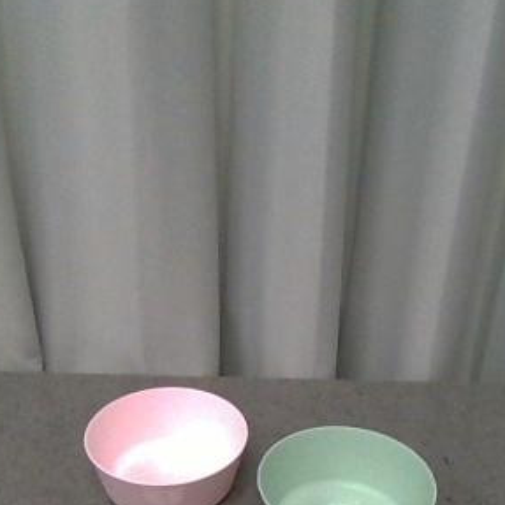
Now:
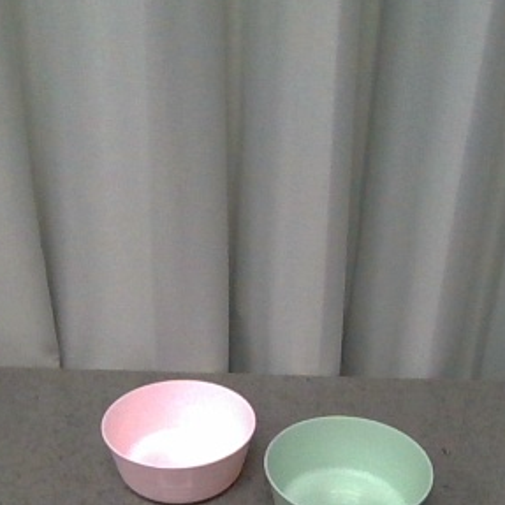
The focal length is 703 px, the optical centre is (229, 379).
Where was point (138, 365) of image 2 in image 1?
[124, 368]
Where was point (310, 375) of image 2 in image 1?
[305, 378]
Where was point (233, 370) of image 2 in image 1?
[224, 373]
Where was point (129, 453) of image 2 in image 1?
[113, 467]
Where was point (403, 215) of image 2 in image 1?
[402, 211]
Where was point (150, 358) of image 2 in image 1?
[137, 361]
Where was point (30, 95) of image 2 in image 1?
[6, 85]
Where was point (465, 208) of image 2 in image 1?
[467, 204]
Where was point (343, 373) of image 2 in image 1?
[340, 376]
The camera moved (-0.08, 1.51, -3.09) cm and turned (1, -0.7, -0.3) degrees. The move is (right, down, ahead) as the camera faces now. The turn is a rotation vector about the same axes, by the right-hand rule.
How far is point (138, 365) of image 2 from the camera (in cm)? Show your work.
Same point in image 1: (124, 368)
Lens distortion: small
With the camera's turn undone = (124, 368) rotated by (-1, 0.7, 0.3) degrees = (133, 380)
Disparity in y = 380 - 365 = 15 px
Pixels from centre = 380 - 379 = 1 px
Depth = (focal length · move down - pixels from centre · move ahead) / disparity = (703 · 1.51 - 1 · (-3.09)) / 15 = (1061.53 - (-3.09)) / 15 = 1064.62 / 15 = 71.0 cm
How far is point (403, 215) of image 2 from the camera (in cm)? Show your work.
Same point in image 1: (402, 211)
Lens distortion: small
With the camera's turn undone = (402, 211) rotated by (-1, 0.7, 0.3) degrees = (411, 224)
Disparity in y = 224 - 215 = 9 px, too small to triangulate
Depth ≈ 64.9 cm
